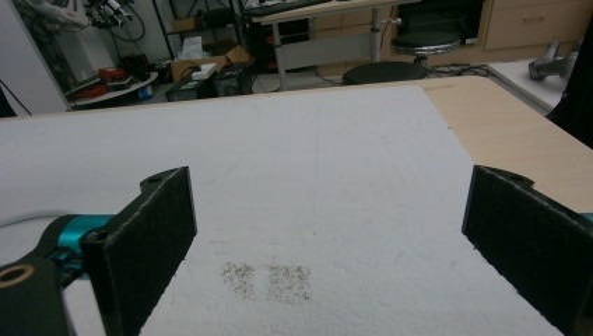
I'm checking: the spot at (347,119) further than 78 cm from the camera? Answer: no
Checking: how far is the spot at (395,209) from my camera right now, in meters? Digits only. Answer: 0.200
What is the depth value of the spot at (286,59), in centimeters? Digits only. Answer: 187.5
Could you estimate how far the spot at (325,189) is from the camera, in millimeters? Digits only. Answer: 228
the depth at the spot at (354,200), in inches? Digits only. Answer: 8.4
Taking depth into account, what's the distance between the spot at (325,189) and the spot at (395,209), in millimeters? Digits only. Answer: 53
